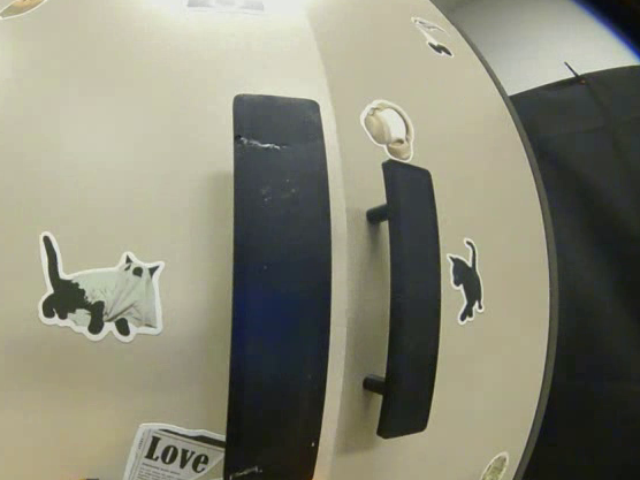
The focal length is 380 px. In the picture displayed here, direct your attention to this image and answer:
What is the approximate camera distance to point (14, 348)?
0.110 meters

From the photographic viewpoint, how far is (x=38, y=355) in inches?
4.49

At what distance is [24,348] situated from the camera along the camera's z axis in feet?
0.367

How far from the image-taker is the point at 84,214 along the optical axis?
0.136m

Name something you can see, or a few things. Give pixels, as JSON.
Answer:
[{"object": "newspaper sticker", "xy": [170, 465]}, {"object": "small black cat sticker", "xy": [466, 280]}]

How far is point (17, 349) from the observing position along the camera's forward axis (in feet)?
0.362
